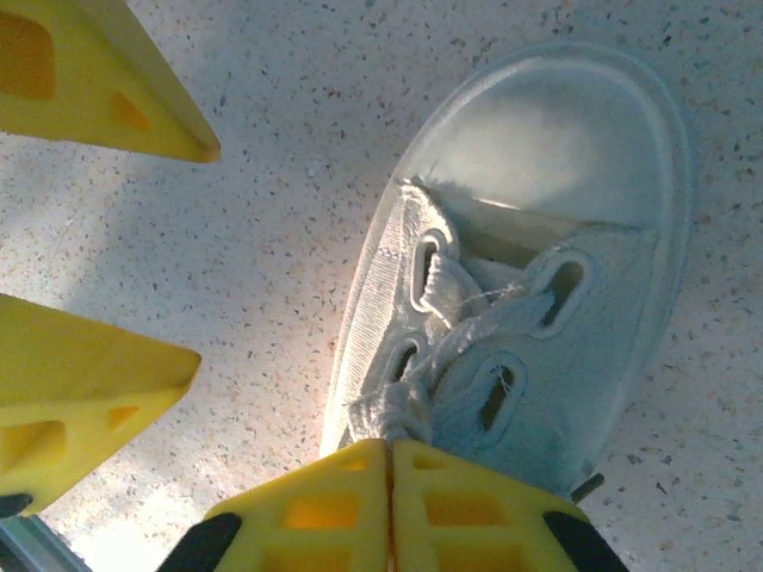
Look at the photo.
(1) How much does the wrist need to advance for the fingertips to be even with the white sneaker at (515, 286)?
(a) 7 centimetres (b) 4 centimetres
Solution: b
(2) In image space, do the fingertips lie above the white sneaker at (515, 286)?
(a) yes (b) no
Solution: b
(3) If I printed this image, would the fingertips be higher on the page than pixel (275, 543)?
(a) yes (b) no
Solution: a
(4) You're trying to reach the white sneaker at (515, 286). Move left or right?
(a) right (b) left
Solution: a
